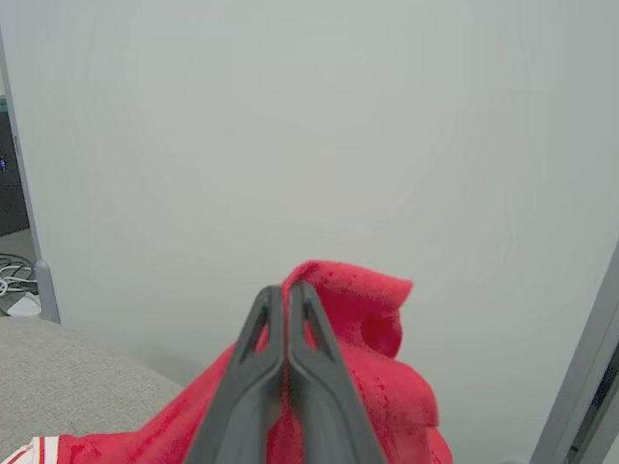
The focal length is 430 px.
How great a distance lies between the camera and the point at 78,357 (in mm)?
411

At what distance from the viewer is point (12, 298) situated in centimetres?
121.5

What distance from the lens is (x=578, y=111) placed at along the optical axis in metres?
0.336

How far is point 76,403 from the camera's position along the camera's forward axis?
344mm

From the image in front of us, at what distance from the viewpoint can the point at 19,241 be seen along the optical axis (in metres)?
1.538

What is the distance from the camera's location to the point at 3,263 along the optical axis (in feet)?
4.674

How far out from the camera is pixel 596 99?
1.079 feet

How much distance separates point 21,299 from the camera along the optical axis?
1.197 m
